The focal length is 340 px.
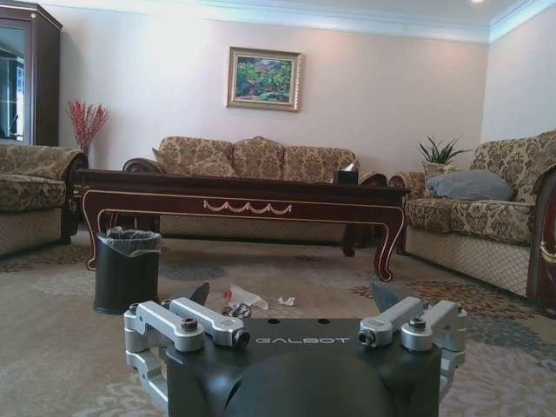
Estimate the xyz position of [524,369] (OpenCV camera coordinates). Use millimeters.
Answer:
(692, 439, 934)

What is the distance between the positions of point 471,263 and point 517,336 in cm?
77.0

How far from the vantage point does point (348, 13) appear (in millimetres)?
3781

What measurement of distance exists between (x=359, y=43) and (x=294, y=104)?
40.09 inches

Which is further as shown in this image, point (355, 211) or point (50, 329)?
point (355, 211)

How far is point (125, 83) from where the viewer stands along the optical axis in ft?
12.054

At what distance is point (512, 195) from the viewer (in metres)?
2.253

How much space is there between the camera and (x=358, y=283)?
175.5 centimetres

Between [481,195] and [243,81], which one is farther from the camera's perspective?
[243,81]

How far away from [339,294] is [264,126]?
2654 millimetres

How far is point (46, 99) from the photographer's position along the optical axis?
3399mm

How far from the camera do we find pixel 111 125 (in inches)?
145.48

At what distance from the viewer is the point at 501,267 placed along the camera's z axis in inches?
65.53

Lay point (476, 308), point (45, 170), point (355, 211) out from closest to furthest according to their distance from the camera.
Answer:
point (476, 308)
point (355, 211)
point (45, 170)

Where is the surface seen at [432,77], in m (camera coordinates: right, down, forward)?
(1.826, -1.540, 3.901)

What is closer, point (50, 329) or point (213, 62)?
point (50, 329)

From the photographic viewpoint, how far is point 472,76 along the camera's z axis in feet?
12.912

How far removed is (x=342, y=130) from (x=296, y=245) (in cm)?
162.4

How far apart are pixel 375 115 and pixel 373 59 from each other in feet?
2.086

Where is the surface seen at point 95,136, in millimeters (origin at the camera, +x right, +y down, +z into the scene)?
(-1939, -811, 3692)

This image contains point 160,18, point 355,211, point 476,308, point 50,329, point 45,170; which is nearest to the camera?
point 50,329

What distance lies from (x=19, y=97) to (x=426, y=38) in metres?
4.349

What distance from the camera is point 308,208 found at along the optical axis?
1.785 meters
